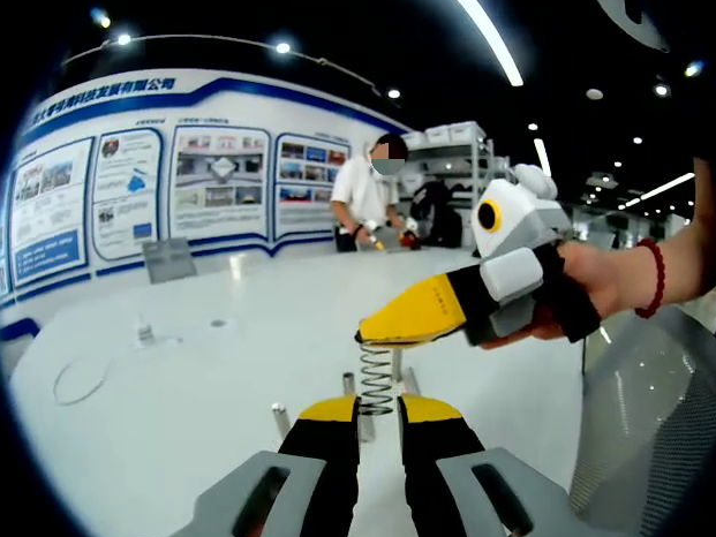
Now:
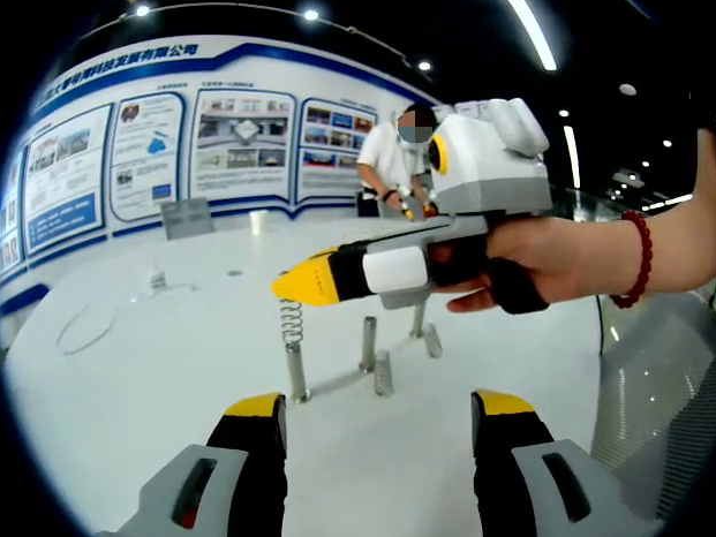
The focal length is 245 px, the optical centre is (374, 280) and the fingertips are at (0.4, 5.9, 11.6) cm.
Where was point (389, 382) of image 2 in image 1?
[371, 430]
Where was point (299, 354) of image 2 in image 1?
[285, 412]
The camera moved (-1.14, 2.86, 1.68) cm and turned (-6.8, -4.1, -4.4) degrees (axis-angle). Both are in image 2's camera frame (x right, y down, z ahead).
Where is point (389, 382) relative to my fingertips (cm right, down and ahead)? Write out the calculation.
Match in image 1: (371, 430)
Lens distortion: too large to triangulate
Depth ≈ 21.2 cm
Right of the camera ≈ 1.4 cm
Down from the camera ≈ 9.4 cm
From the fingertips = (right, down, depth) − fingertips = (1.4, 9.4, 21.2) − (0.4, 5.9, 11.6) = (1.0, 3.5, 9.6) cm
Between the fingers? no
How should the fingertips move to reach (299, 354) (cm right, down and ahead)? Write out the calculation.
Match in image 1: (285, 412)
Lens distortion: too large to triangulate
Depth ≈ 17.0 cm
Right of the camera ≈ -5.6 cm
Down from the camera ≈ 5.5 cm
From the fingertips = (right, down, depth) − fingertips = (-5.6, 5.5, 17.0) − (0.4, 5.9, 11.6) = (-6.0, -0.4, 5.4) cm
Between the fingers? no
